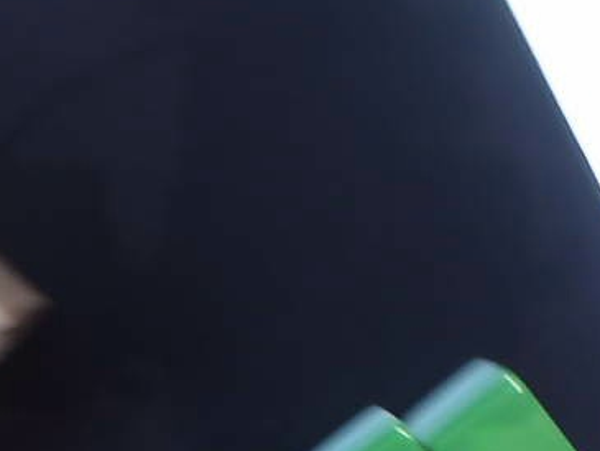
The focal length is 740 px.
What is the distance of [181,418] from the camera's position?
21.7cm

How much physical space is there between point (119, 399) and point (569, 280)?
14.3 centimetres

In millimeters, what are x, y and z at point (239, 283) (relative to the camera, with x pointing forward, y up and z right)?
(222, -17, -18)

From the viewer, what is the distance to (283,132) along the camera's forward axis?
22.6 centimetres

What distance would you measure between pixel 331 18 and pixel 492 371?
116mm

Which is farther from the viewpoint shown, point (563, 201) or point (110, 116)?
point (563, 201)

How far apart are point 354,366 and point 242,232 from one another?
0.053 meters

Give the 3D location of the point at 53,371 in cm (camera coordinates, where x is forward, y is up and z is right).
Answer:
(21.0, -4.2, -7.1)

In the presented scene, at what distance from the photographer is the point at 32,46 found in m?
0.213

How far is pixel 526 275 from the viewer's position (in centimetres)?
23.9

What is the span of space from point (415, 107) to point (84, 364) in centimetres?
12.6

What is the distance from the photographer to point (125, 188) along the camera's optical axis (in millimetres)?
216

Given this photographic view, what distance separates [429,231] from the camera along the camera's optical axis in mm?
234

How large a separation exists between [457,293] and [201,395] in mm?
84

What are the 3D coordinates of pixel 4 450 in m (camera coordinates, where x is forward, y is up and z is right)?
(0.206, -0.064, -0.084)

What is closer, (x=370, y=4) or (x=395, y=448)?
(x=395, y=448)

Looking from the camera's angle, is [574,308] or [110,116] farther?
[574,308]

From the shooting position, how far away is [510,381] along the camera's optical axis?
217 millimetres

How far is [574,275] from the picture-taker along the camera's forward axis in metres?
0.243

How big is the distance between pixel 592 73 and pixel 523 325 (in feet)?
0.275

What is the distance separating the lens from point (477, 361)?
0.770ft
